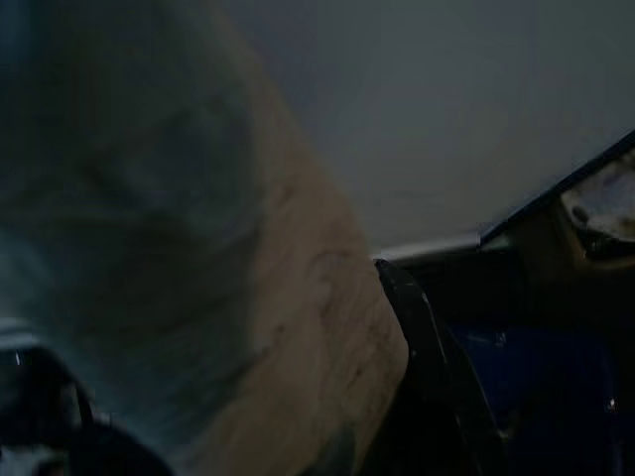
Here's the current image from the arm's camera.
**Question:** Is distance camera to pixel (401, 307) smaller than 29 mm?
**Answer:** no

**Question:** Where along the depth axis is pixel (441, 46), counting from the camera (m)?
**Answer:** Around 0.227 m.

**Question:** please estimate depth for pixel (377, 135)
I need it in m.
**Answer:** 0.306 m or so.

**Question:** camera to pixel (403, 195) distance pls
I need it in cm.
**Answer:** Roughly 45.5 cm from the viewpoint.

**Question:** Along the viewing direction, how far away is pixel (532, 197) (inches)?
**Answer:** It's roughly 22.6 in from the lens.

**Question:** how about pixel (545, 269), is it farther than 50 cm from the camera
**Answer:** yes

